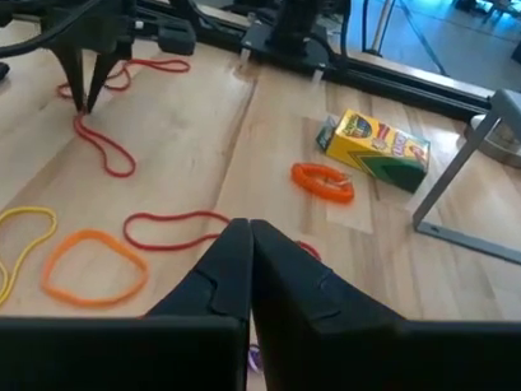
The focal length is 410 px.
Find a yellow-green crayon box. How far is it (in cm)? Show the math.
Location: (367, 144)
Edges: (324, 125), (426, 170)
Apparent size = sqrt((426 - 324)^2 + (170 - 125)^2) = 111 px
True size: about 11.1 cm
Depth = focal length * true size / apparent size = 410 * 11.1 / 111 = 41.0 cm
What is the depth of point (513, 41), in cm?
405.4
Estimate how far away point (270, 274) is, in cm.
7.9
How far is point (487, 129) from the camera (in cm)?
30.2
